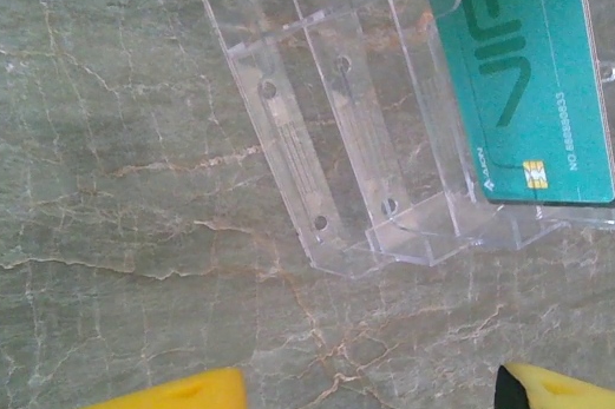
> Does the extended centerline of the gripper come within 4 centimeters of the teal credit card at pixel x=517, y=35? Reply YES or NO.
NO.
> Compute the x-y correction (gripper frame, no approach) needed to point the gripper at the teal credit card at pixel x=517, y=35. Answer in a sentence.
To line the gripper up with the teal credit card at pixel x=517, y=35 in its own frame, it should move 48 millimeters to the right and 59 millimeters up.
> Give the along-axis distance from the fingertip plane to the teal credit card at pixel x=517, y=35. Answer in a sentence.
Along where the gripper points, the separation between its tips and the teal credit card at pixel x=517, y=35 is 95 millimeters.
